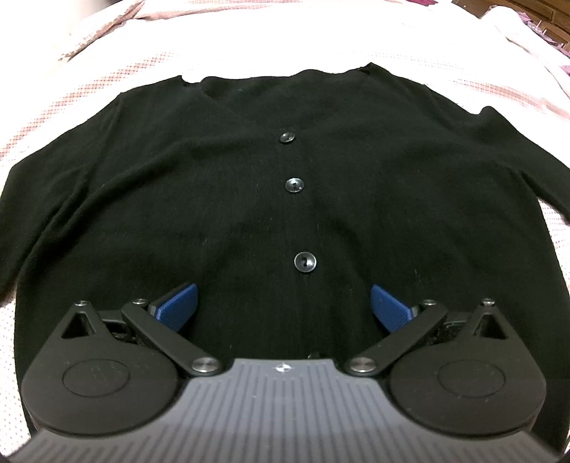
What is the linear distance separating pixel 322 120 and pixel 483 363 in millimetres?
237

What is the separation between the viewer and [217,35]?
0.388 m

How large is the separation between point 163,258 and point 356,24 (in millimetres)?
772

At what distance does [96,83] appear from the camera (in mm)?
287

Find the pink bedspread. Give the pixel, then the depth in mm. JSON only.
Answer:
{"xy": [285, 38], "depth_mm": 395}

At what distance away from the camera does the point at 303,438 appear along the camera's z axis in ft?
0.129

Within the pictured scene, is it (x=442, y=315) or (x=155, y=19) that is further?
(x=155, y=19)

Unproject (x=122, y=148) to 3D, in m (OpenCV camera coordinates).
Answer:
(-0.142, -0.067, 0.198)

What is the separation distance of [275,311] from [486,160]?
0.841 ft

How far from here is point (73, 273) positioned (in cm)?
13.7

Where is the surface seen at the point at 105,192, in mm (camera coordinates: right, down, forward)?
(-135, -25, 169)

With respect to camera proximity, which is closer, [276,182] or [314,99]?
[276,182]

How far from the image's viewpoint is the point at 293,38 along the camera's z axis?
0.398 m

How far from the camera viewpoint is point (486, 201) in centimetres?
19.2

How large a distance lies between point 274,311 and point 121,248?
0.349 feet

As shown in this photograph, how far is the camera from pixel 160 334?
0.073 m

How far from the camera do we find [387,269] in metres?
0.160

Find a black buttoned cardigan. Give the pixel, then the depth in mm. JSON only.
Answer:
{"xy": [213, 185], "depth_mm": 183}

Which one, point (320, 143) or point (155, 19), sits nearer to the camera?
point (320, 143)
